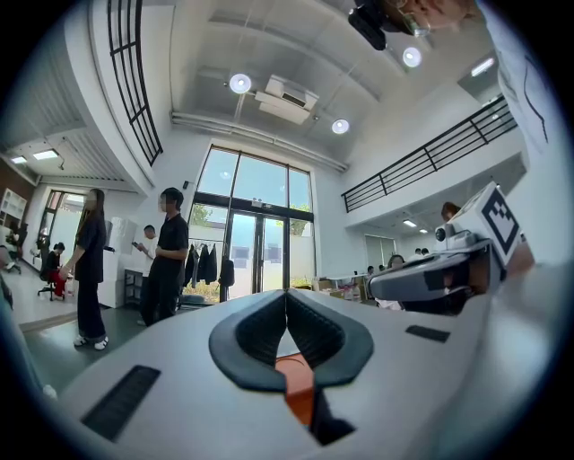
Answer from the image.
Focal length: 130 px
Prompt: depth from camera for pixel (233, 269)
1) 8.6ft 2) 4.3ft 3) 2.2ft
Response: 1)

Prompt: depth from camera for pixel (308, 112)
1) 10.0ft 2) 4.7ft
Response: 1)

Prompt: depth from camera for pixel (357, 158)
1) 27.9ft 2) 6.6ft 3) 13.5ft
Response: 3)

